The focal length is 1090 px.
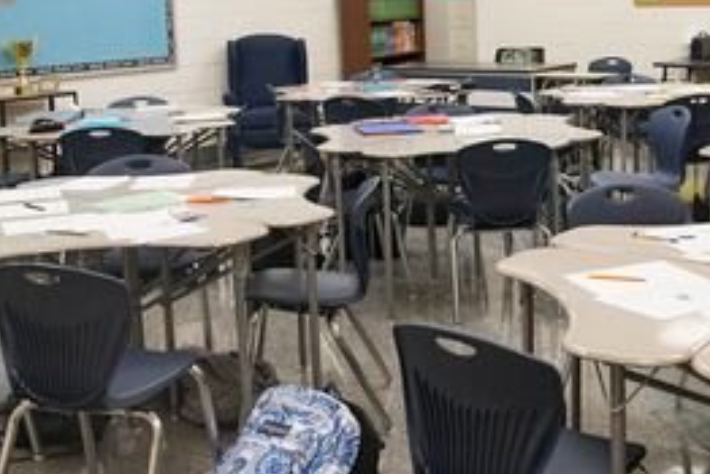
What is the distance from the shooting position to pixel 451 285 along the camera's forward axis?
18.5 ft

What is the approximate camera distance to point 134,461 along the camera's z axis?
3.75 meters

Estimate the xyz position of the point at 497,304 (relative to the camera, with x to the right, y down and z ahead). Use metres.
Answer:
(0.69, 0.32, 5.28)

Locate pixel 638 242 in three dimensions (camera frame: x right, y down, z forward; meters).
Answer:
(0.82, 0.02, 3.12)

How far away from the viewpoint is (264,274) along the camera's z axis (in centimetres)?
406

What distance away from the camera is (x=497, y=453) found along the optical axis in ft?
7.27

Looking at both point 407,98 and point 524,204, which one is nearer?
point 524,204

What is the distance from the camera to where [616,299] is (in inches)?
102

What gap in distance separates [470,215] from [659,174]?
1.37 meters

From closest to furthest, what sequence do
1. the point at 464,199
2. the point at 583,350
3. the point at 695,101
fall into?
1. the point at 583,350
2. the point at 464,199
3. the point at 695,101

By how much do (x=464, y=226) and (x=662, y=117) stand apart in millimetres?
1421

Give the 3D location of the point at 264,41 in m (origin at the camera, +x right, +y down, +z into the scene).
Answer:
(-0.80, -1.75, 9.78)

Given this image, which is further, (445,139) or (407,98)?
(407,98)

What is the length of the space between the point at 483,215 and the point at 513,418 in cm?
282

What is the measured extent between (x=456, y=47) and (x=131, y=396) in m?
8.61

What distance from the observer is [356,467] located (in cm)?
335

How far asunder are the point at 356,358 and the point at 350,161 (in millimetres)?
1608

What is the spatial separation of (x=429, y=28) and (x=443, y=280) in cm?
608

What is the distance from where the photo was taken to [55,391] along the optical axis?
3.05 m

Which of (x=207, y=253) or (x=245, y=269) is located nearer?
(x=245, y=269)

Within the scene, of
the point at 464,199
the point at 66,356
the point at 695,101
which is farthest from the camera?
the point at 695,101

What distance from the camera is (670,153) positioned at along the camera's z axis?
5.69m

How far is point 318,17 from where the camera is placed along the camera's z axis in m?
10.6
